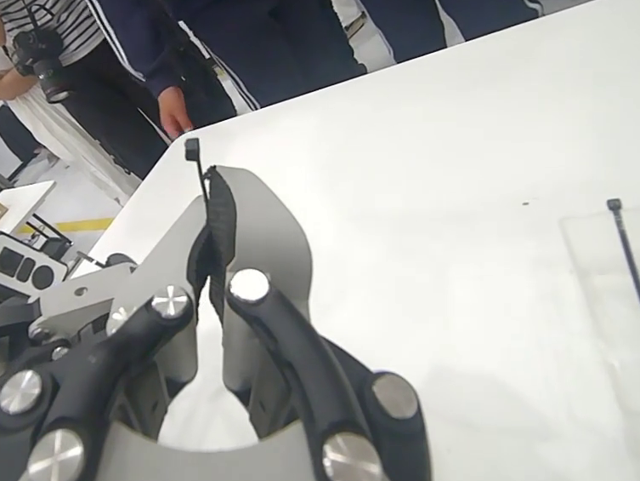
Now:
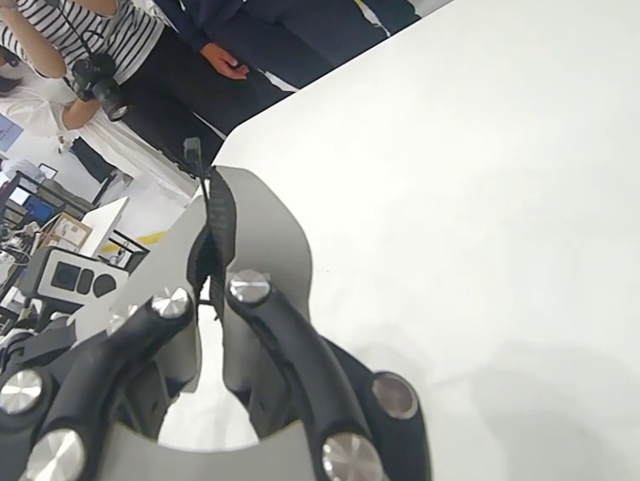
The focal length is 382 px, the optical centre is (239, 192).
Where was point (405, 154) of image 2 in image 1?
[341, 195]
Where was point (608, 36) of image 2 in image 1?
[504, 132]
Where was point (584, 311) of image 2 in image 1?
[460, 351]
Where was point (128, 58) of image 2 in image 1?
[78, 41]
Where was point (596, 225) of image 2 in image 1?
[476, 284]
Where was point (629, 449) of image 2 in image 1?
[477, 462]
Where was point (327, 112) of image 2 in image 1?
[276, 140]
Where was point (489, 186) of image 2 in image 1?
[405, 238]
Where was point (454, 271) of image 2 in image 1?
[369, 306]
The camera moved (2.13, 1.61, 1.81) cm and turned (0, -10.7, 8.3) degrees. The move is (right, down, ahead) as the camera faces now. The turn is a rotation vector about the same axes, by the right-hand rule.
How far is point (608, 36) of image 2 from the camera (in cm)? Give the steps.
Match in image 1: (504, 132)
Lens distortion: small
Corrected for the turn = (504, 132) rotated by (0, 10.7, -8.3) degrees = (612, 72)
Shift in y = 72 − 36 = 36 px
Pixels from centre = 72 − 192 = -120 px
Depth = (focal length × move down − pixels from centre × move ahead) / shift = (382 × 1.61 − (-120) × 1.81) / 36 = (615.02 − (-217.2)) / 36 = 832.22 / 36 = 23.1 cm
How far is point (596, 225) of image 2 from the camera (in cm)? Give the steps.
Match in image 1: (476, 284)
Lens distortion: small
Corrected for the turn = (476, 284) rotated by (0, 10.7, -8.3) degrees = (603, 252)
Shift in y = 252 − 225 = 27 px
Pixels from centre = 252 − 192 = 60 px
Depth = (focal length × move down − pixels from centre × move ahead) / shift = (382 × 1.61 − 60 × 1.81) / 27 = (615.02 − 108.6) / 27 = 506.42 / 27 = 18.8 cm
